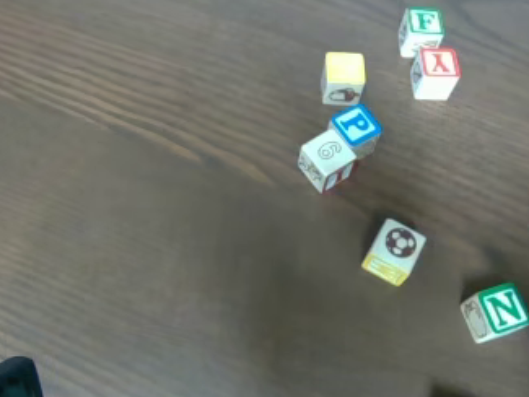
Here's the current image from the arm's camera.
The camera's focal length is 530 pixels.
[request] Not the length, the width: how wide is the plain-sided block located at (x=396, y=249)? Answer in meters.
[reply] around 0.030 m
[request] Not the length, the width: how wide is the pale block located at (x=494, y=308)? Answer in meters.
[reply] around 0.038 m
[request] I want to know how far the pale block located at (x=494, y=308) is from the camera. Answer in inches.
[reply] around 13.5 in
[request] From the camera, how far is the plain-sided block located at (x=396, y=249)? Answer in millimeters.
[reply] around 354 mm
